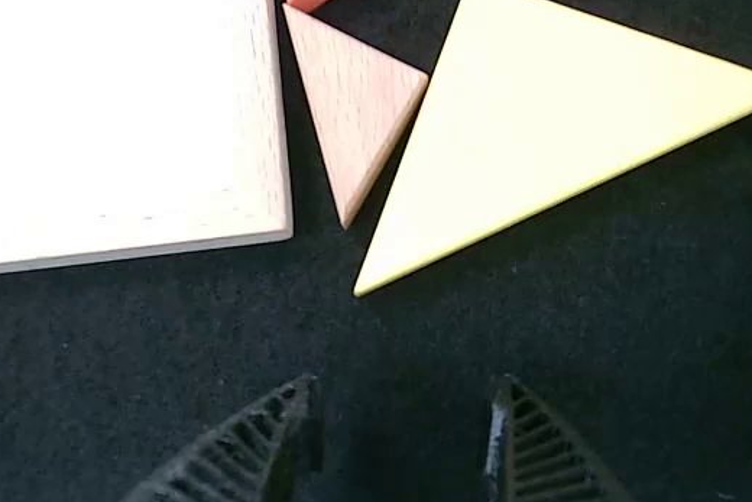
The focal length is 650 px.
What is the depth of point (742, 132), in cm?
13.4
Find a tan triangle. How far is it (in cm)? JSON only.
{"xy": [352, 104], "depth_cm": 13.6}
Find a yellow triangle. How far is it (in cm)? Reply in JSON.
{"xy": [544, 126], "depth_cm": 13.1}
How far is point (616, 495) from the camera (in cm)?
9.5
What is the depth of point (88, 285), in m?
0.139
